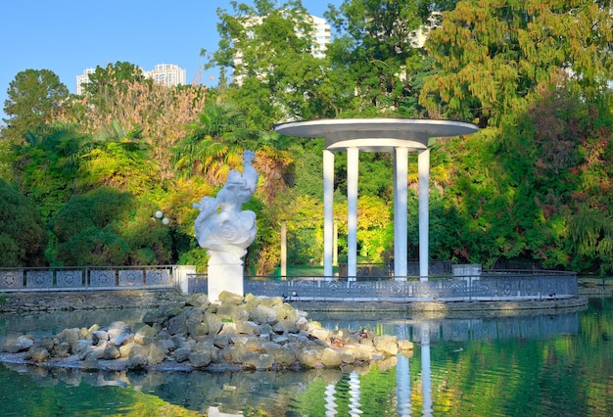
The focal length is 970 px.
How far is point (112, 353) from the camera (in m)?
18.219
